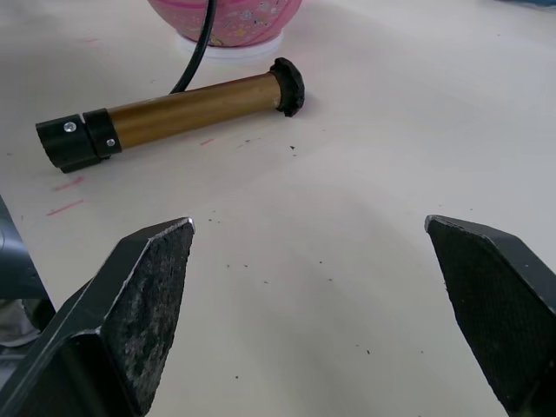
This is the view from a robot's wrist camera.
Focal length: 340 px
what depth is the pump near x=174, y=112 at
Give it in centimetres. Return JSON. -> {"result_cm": 23.2}
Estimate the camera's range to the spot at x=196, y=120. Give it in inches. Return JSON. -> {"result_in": 9.5}
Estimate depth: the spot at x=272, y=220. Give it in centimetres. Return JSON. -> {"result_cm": 20.4}
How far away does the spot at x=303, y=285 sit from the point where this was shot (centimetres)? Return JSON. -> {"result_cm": 17.3}
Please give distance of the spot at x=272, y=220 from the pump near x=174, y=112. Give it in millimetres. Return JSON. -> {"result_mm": 103}
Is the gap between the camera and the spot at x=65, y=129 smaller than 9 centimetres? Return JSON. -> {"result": false}
